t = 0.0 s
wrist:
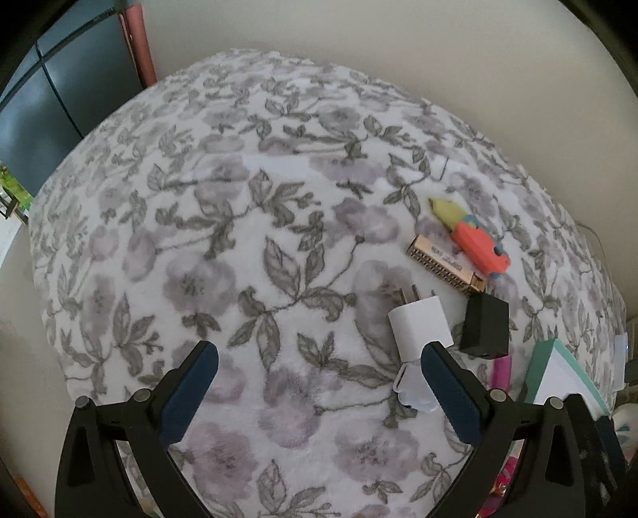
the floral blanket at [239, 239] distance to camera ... 0.213 meters
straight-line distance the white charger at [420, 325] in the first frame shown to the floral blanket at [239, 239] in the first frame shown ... 0.169 meters
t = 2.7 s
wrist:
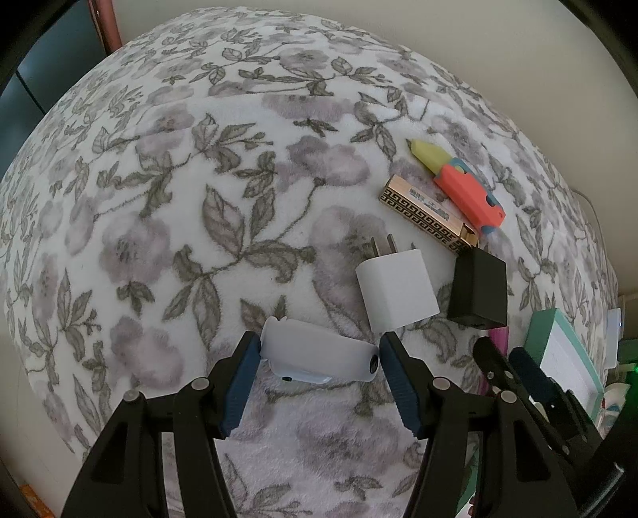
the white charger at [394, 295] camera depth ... 0.131 meters
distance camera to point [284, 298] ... 0.149 meters
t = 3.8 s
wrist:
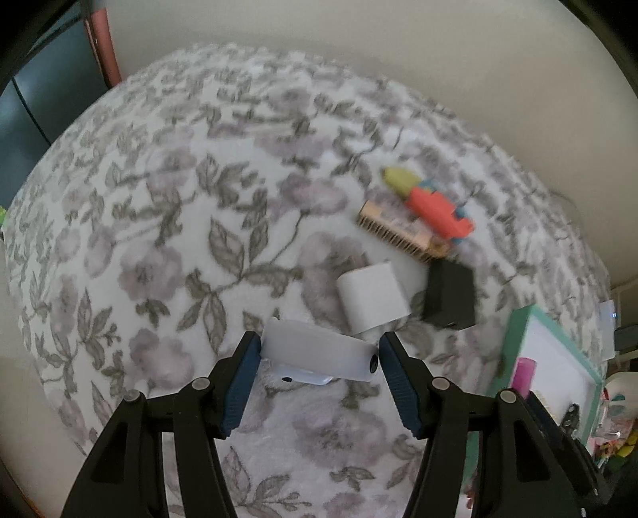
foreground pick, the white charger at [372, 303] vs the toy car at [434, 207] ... The white charger
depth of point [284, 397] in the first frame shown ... 0.168 meters
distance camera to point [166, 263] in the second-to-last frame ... 0.144 meters
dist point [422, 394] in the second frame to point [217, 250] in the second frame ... 0.140 meters
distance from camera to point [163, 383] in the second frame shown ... 0.126 meters
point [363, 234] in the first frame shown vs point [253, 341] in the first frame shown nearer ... Point [253, 341] in the first frame shown
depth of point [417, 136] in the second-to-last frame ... 0.190 meters
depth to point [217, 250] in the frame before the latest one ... 0.151 meters
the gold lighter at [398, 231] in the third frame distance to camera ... 0.192 meters
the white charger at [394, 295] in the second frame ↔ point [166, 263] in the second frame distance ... 0.147 meters
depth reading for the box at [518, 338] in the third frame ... 0.165 meters
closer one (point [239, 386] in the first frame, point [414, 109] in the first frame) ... Point [239, 386] in the first frame
